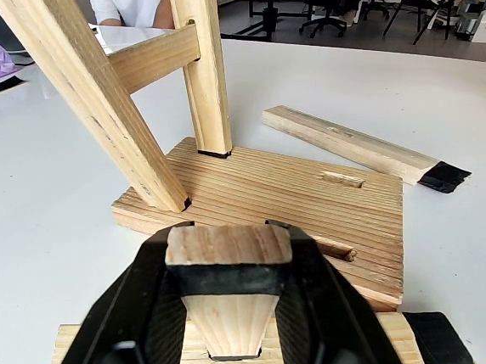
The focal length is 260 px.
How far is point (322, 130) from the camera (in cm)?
29.6
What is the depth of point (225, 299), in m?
0.074
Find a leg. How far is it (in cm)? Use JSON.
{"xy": [67, 51], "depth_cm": 12.3}
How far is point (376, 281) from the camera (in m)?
0.161
